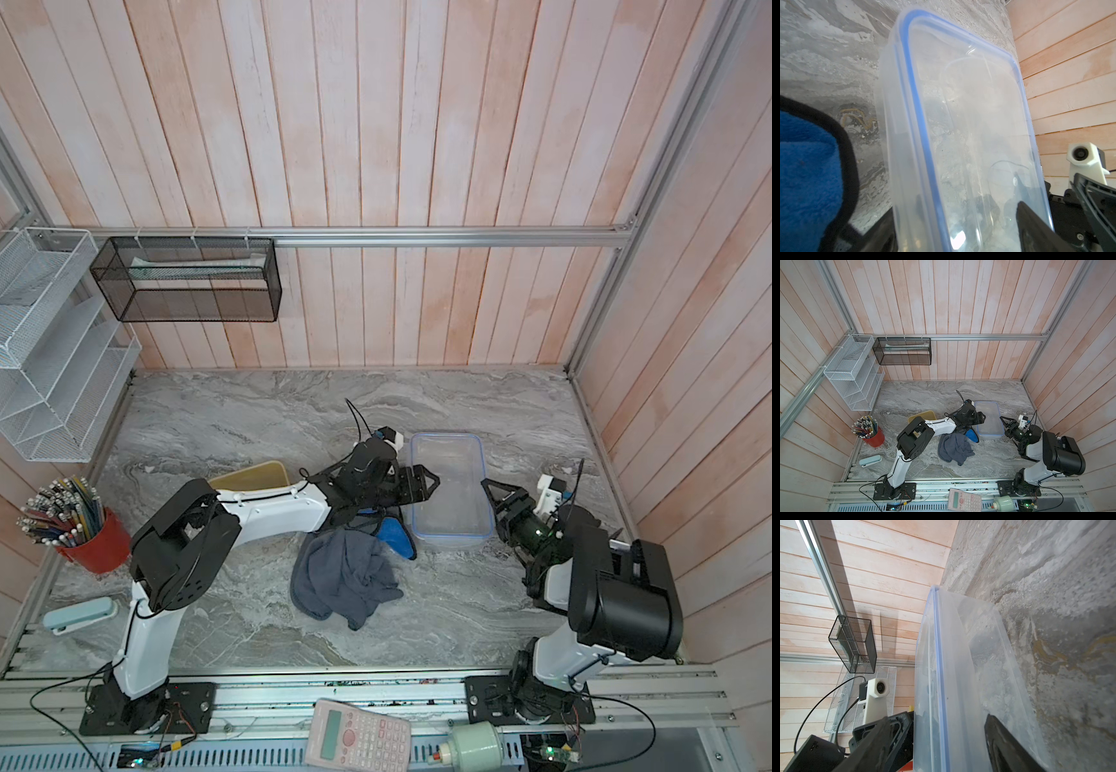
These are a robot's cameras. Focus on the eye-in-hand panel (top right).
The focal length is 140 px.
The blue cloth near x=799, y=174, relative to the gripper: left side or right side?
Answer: Left, I think.
